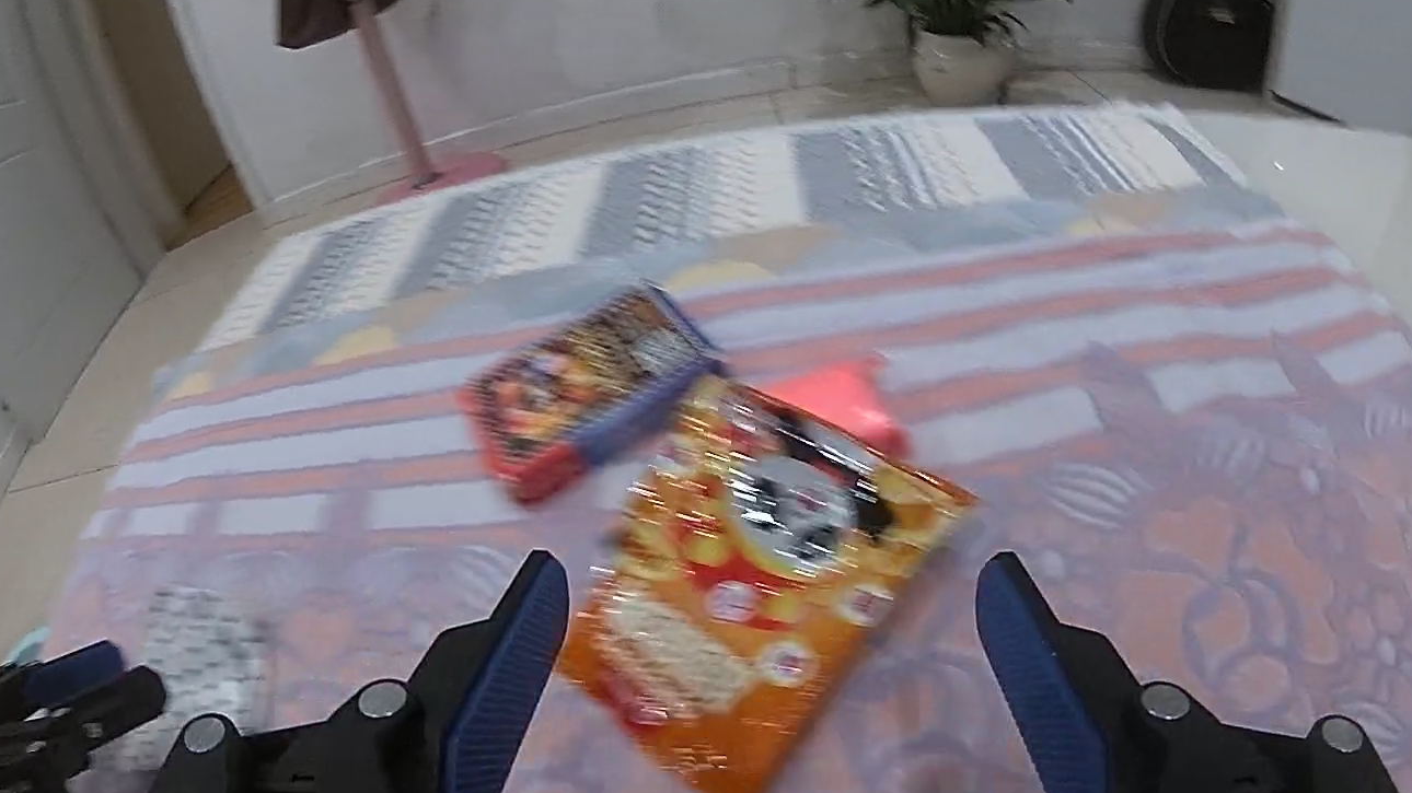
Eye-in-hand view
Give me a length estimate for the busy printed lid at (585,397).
About 3.4 in.
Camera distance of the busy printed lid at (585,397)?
That's 9.3 in.
